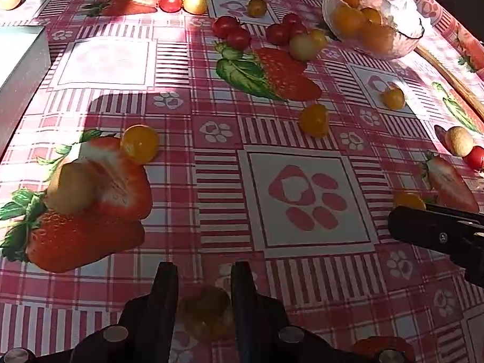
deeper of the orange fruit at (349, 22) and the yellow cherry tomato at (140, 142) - The orange fruit
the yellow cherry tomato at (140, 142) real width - 2.0 cm
